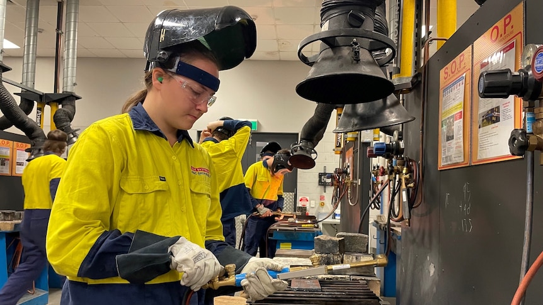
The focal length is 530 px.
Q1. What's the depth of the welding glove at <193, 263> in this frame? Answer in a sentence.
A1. It's 4.5 ft away.

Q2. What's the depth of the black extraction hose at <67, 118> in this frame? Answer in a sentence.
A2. It's 14.8 ft away.

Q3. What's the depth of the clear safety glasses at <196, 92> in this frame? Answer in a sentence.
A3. It's 5.1 ft away.

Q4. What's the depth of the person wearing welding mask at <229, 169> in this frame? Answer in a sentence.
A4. It's 10.4 ft away.

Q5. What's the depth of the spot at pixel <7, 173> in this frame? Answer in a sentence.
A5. It's 14.3 ft away.

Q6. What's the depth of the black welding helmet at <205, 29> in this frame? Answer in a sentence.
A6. It's 5.0 ft away.

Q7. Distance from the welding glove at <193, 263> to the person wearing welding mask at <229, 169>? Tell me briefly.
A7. Roughly 5.9 ft.

